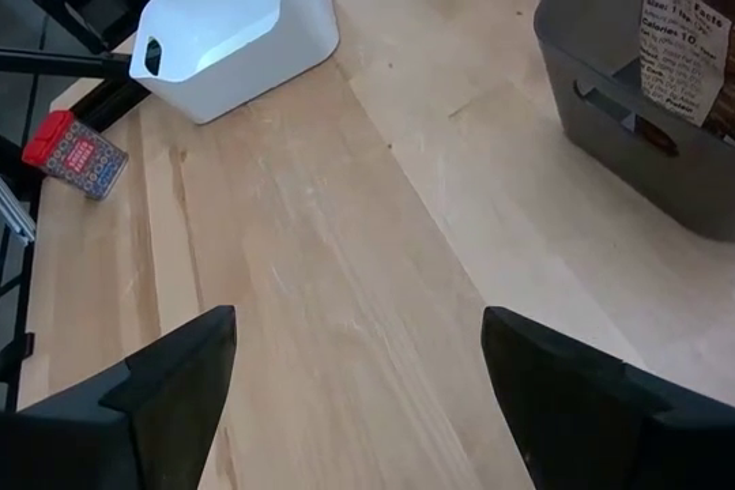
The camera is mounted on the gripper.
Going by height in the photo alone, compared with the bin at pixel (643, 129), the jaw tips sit lower.
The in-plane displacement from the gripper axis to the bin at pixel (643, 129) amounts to 13 centimeters right and 4 centimeters up.
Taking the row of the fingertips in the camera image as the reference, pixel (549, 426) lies below it.
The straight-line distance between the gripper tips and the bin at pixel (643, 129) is 17 centimeters.
